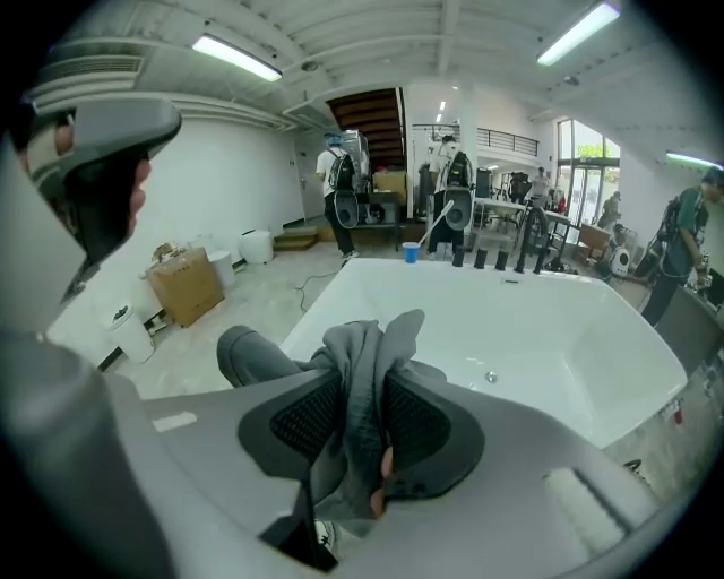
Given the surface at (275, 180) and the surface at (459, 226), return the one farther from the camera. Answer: the surface at (275, 180)
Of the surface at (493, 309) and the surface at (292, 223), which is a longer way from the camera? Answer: the surface at (292, 223)
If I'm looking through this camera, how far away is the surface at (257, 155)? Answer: around 7.9 feet
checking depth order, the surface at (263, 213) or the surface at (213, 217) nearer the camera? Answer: the surface at (213, 217)
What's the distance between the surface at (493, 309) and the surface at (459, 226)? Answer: around 4.7 feet
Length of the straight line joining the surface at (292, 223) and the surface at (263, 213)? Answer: around 3.0 feet
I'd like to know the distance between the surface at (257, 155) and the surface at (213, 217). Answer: around 5.0 feet
